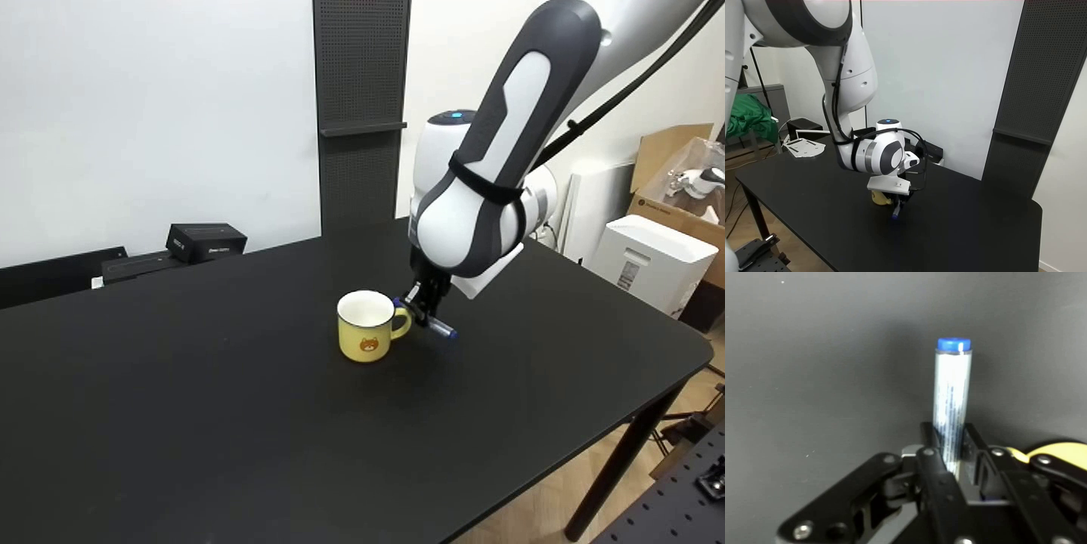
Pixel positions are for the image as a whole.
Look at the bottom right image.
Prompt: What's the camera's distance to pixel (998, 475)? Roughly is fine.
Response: 11cm

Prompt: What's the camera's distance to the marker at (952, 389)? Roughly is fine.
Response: 15cm

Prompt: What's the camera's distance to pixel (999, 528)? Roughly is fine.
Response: 9cm

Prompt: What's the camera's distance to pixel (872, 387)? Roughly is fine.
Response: 20cm

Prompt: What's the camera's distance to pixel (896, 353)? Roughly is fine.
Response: 19cm

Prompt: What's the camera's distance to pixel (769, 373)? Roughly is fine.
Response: 20cm

